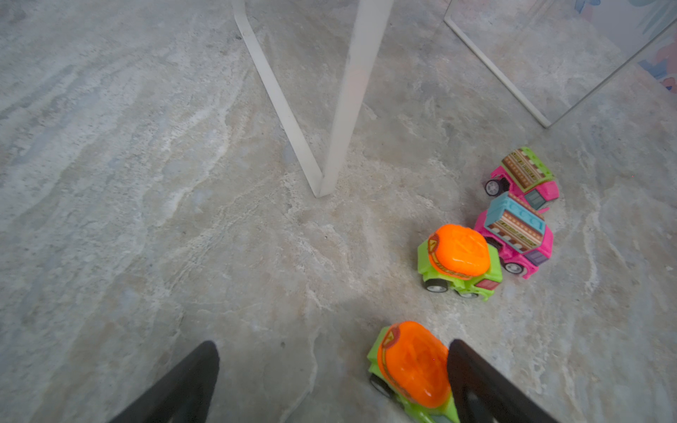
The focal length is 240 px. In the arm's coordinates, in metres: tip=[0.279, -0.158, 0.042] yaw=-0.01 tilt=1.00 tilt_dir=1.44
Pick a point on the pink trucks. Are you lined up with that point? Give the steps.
Pink trucks: at (516, 234)
Where the gripper would land if lowered straight down: (319, 355)
Gap right in the image ≈ 0.120 m
Gap up in the image ≈ 0.061 m
Image right, in the arm's axes = (cos(yaw), sin(yaw)) = (cos(-0.01), sin(-0.01)) = (1.000, -0.010)
Image up, in the arm's axes = (-sin(yaw), cos(yaw)) = (0.010, 1.000)
Move = gap right × image right + gap up × image up = 0.120 × (1.000, -0.010) + 0.061 × (0.010, 1.000) = (0.121, 0.060) m
Goal = tip + move = (0.279, -0.158) + (0.121, 0.060) = (0.400, -0.098) m
Distance to move = √(0.121² + 0.060²) = 0.135 m
Lined up (within 0.02 m)? 0.135 ≥ 0.02, so no
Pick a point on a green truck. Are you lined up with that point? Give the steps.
Green truck: at (414, 366)
Where the gripper would land if lowered straight down: (319, 355)
Gap right in the image ≈ 0.034 m
Gap up in the image ≈ -0.005 m
Image right, in the arm's axes = (cos(yaw), sin(yaw)) = (cos(-0.01), sin(-0.01)) = (1.000, -0.010)
Image up, in the arm's axes = (-sin(yaw), cos(yaw)) = (0.010, 1.000)
Move = gap right × image right + gap up × image up = 0.034 × (1.000, -0.010) + (-0.005) × (0.010, 1.000) = (0.034, -0.005) m
Goal = tip + move = (0.279, -0.158) + (0.034, -0.005) = (0.313, -0.163) m
Distance to move = √(0.034² + (-0.005)²) = 0.034 m
Lined up (within 0.02 m)? 0.034 ≥ 0.02, so no
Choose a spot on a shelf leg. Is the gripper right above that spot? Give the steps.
Shelf leg: at (347, 109)
Where the gripper would land if lowered straight down: (319, 355)
Gap right in the image ≈ 0.000 m
Gap up in the image ≈ 0.087 m
Image right, in the arm's axes = (cos(yaw), sin(yaw)) = (cos(-0.01), sin(-0.01)) = (1.000, -0.010)
Image up, in the arm's axes = (-sin(yaw), cos(yaw)) = (0.010, 1.000)
Move = gap right × image right + gap up × image up = 0.000 × (1.000, -0.010) + 0.087 × (0.010, 1.000) = (0.001, 0.087) m
Goal = tip + move = (0.279, -0.158) + (0.001, 0.087) = (0.280, -0.071) m
Distance to move = √(0.001² + 0.087²) = 0.087 m
Lined up (within 0.02 m)? 0.087 ≥ 0.02, so no
